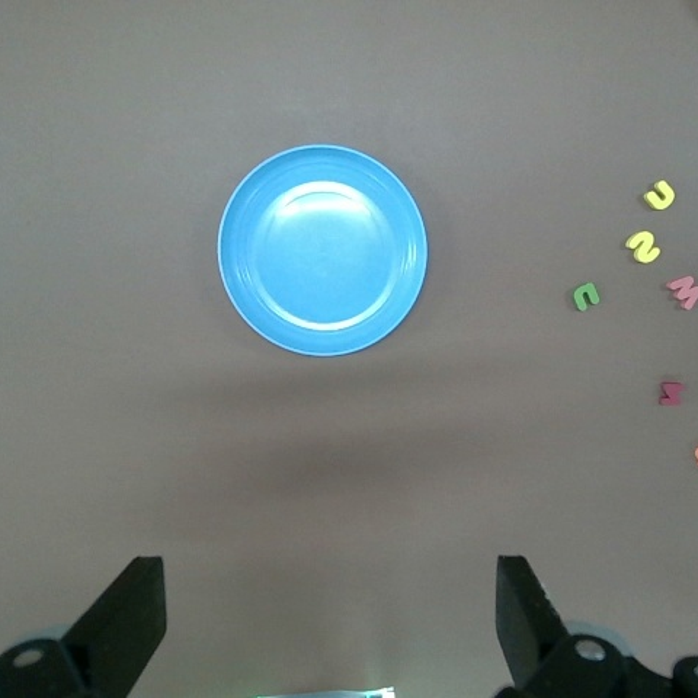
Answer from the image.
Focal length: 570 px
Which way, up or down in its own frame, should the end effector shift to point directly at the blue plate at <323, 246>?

Up

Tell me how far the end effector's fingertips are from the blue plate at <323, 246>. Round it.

Around 17 inches

